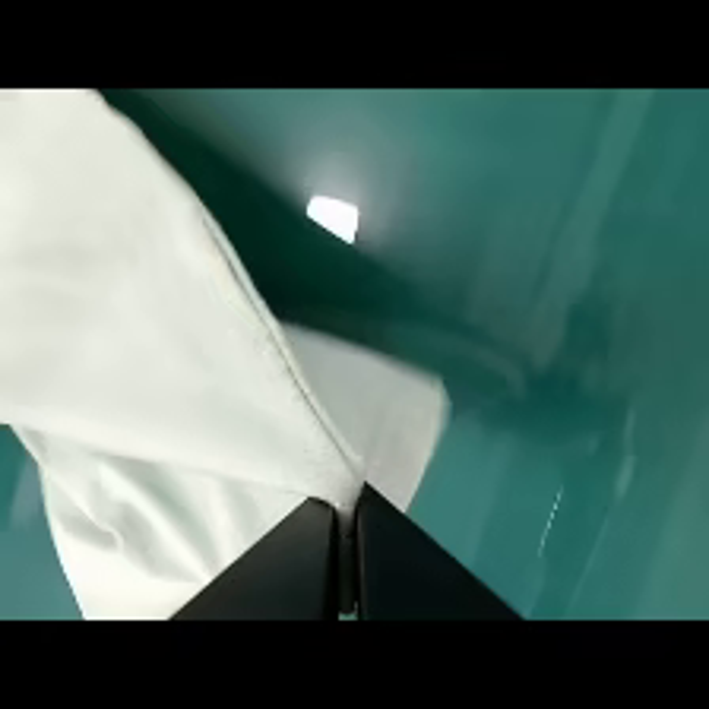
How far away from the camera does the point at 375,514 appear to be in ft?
0.482

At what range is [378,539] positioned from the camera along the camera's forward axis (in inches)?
5.33

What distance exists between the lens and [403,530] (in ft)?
0.454

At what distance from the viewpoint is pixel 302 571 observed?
0.390 feet

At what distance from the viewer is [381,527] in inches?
5.54

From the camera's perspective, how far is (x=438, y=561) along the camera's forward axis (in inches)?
4.88

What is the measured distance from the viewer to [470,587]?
0.379 feet
